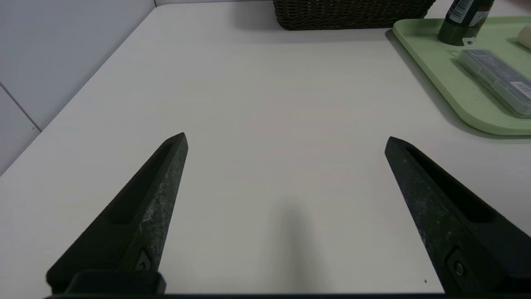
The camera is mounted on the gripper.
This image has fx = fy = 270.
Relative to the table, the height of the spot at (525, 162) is 0.0 cm.
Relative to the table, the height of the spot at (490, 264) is 11.6 cm.
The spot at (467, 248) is 11.1 cm above the table.
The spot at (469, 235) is 11.4 cm above the table.
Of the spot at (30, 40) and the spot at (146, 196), the spot at (146, 196) is higher.
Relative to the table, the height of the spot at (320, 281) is 0.0 cm.
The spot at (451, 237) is 10.7 cm above the table.
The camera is 18.3 cm above the table.
